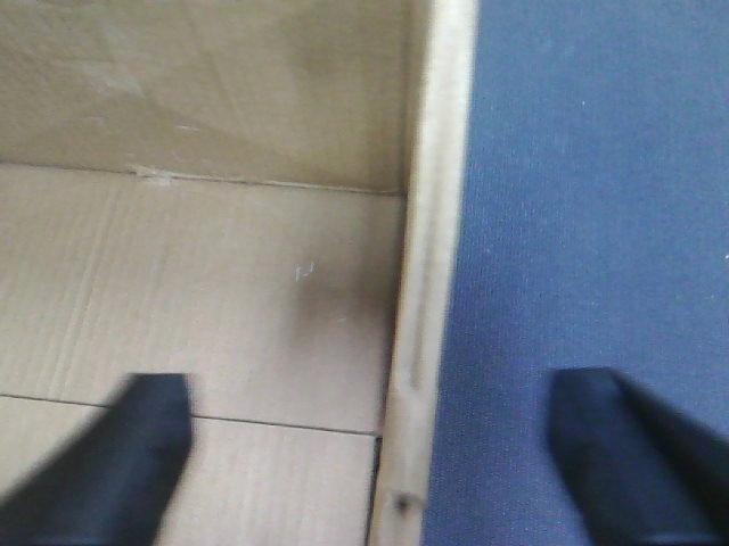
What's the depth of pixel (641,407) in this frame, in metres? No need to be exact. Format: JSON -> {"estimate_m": 0.09}
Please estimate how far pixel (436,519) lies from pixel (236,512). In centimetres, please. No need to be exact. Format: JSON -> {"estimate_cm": 11}
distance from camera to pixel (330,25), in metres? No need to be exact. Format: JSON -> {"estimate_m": 0.24}
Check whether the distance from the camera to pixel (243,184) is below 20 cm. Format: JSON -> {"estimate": false}
